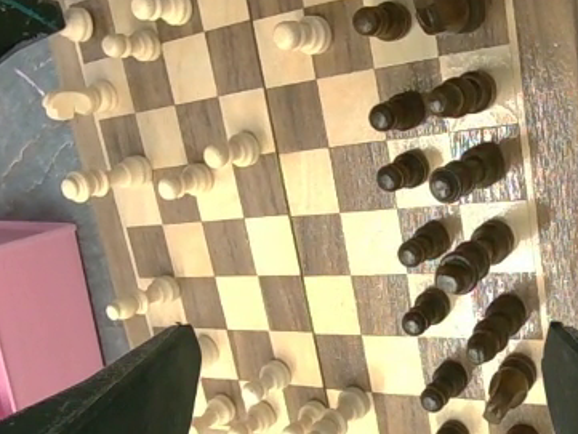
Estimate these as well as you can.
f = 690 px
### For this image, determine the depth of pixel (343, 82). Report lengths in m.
Roughly 0.306 m.

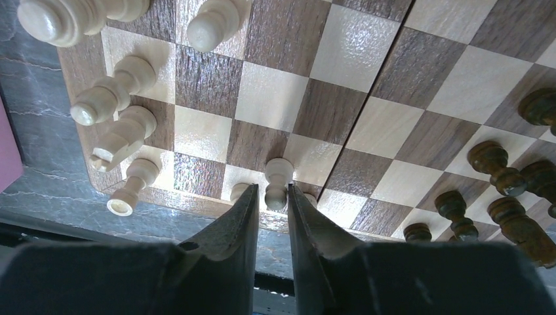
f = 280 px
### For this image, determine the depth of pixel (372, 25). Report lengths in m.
Roughly 0.111 m.

